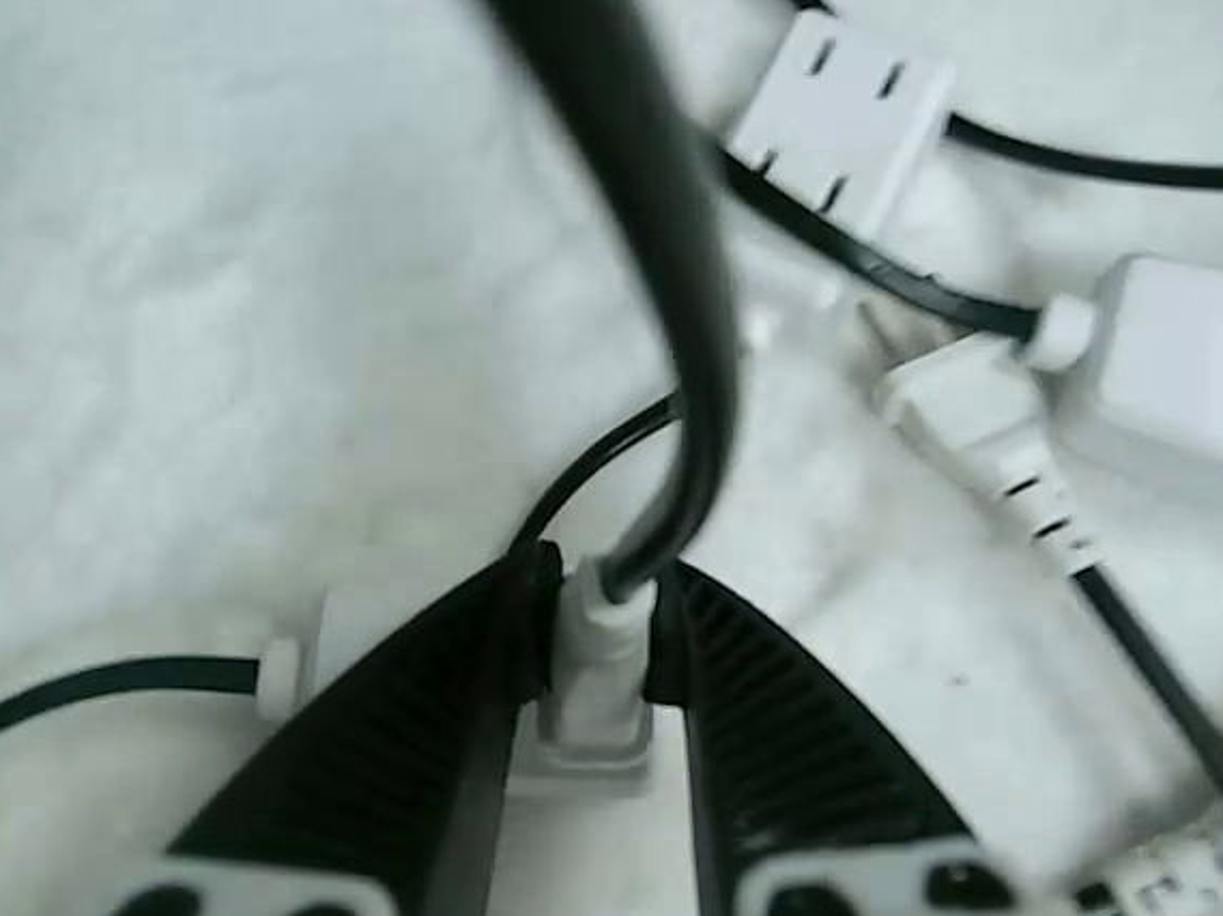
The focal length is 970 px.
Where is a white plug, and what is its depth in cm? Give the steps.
Position in the image: (847, 112)
Endpoints: (768, 76), (920, 161)
Apparent size = sqrt((920 - 768)**2 + (161 - 76)**2) = 174 px
Real size ~ 2.9 cm
Depth = focal length * real size / apparent size = 970 * 2.9 / 174 = 16.2 cm
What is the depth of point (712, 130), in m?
0.185
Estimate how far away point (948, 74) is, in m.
0.160
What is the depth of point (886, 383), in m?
0.150
